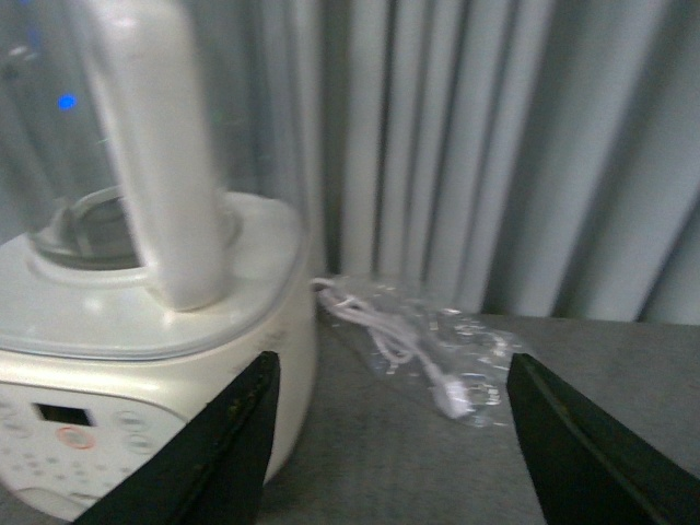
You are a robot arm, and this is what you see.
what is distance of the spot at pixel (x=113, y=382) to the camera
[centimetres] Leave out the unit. 21.2
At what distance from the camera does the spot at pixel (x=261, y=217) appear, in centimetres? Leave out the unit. 34.3
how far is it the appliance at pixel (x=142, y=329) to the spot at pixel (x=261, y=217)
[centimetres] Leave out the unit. 14.6
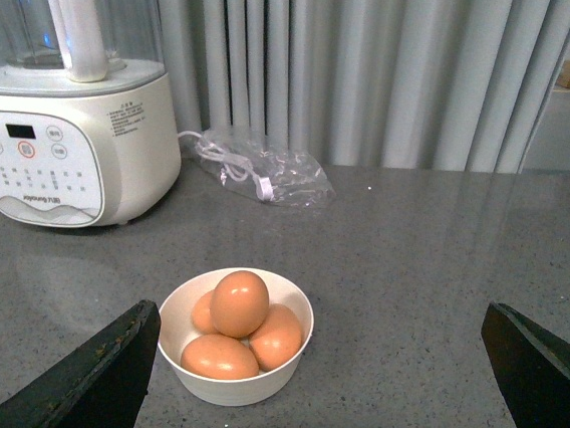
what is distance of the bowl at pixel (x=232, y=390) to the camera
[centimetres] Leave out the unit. 26.4
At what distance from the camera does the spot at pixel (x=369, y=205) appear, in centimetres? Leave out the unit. 57.8
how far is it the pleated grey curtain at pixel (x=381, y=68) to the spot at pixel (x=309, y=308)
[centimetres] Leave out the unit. 47.9
